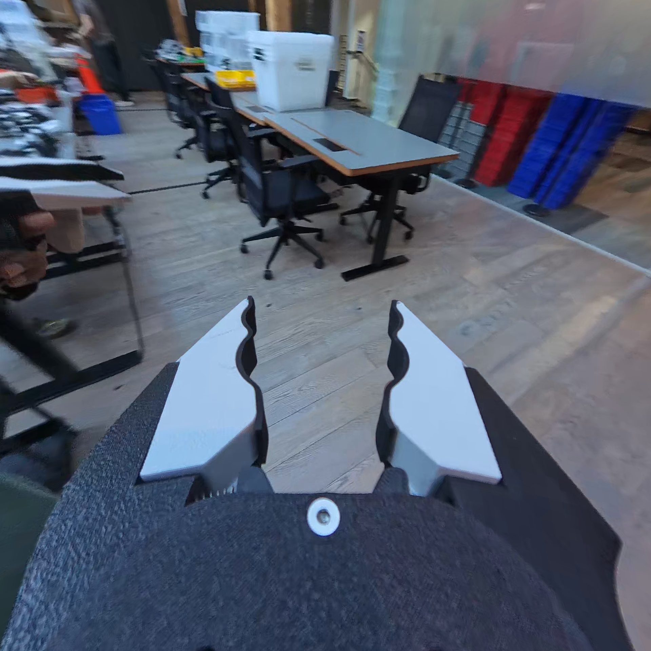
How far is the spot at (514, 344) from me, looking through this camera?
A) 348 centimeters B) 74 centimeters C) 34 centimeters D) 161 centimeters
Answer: D
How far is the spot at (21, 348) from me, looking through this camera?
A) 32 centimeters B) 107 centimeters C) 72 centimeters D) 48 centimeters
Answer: B
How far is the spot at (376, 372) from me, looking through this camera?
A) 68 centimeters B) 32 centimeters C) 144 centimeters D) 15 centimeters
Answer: C
